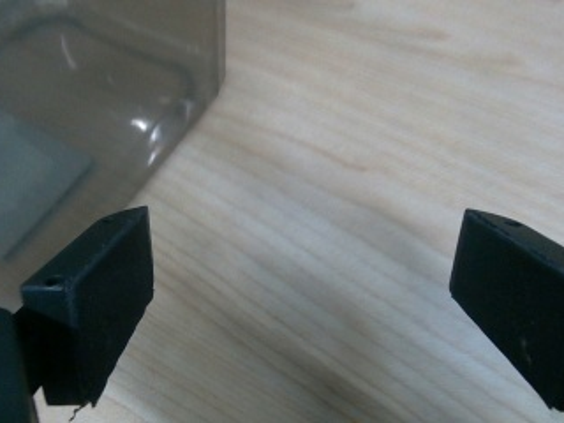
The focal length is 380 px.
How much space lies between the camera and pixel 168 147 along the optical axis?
159 mm

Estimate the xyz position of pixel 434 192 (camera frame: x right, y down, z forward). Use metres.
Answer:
(0.060, -0.007, 0.153)

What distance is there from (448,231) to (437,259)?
0.013 m

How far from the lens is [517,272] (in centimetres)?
7.4

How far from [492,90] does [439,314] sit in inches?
4.36

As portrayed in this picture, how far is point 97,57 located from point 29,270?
109 mm

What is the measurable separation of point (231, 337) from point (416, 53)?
15.7cm

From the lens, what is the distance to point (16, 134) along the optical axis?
16.0 centimetres

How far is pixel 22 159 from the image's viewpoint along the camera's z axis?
154 millimetres

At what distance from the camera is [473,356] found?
12.6cm

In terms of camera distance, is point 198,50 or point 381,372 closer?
point 381,372

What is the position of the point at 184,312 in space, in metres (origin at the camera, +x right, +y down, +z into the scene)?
(-0.033, 0.034, 0.129)

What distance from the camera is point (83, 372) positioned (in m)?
0.062

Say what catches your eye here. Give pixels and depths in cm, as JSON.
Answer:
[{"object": "container wall", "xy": [59, 106], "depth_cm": 16.8}]

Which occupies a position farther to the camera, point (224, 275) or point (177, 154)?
point (177, 154)

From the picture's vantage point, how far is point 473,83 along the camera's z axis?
181 millimetres

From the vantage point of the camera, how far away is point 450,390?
12.1 centimetres

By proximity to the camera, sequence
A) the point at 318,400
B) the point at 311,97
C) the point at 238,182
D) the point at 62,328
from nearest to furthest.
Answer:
the point at 62,328
the point at 318,400
the point at 238,182
the point at 311,97
